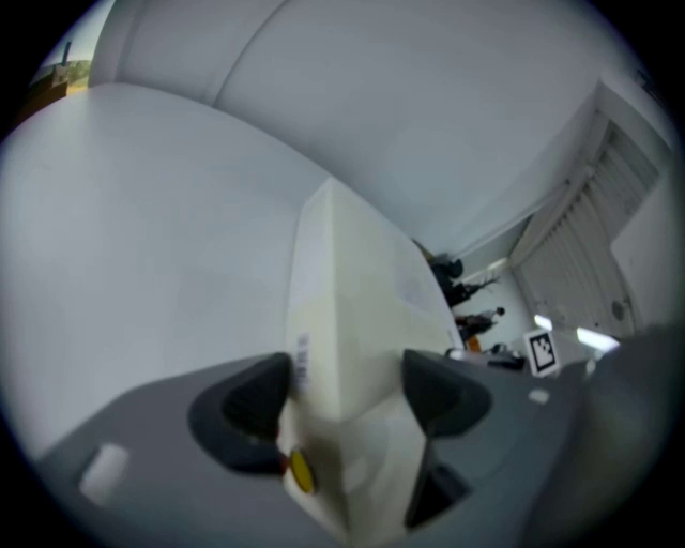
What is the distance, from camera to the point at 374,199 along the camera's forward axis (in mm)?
612

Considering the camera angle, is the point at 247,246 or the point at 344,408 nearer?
the point at 344,408

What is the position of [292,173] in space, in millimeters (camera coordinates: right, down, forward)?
(-96, -183, 262)

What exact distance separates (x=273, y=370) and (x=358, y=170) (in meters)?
0.568

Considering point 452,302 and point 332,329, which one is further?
point 452,302

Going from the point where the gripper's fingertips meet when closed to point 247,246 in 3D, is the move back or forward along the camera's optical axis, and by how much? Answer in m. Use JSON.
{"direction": "forward", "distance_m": 0.030}

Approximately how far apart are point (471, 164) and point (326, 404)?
2.945 ft

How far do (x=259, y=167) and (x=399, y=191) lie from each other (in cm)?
55.9

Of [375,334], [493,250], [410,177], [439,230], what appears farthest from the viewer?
[493,250]

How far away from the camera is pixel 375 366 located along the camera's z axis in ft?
0.293

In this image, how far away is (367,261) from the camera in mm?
123

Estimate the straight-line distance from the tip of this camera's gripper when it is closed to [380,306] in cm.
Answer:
3.4

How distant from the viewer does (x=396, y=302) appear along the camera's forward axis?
126 millimetres

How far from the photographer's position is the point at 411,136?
0.395m

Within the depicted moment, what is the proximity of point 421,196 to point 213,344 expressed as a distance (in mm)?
817

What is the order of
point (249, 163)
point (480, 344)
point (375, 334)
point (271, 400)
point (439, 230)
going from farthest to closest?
1. point (480, 344)
2. point (439, 230)
3. point (249, 163)
4. point (375, 334)
5. point (271, 400)

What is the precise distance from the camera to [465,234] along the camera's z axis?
1130 millimetres

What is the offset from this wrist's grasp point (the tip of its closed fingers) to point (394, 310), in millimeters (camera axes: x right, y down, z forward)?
(30, -24, 10)

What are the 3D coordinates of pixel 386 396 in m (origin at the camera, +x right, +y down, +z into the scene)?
(0.026, 0.076, 0.083)

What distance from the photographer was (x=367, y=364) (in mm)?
86

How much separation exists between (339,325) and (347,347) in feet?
0.040

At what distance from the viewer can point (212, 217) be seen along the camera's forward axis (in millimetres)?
124

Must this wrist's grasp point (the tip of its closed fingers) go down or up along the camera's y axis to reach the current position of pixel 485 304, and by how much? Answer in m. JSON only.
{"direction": "down", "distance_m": 0.869}

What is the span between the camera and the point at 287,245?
0.578 ft

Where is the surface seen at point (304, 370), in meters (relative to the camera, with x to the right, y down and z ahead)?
(-0.024, 0.058, 0.085)

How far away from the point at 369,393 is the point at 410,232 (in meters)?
0.961

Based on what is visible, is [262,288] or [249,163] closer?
[262,288]
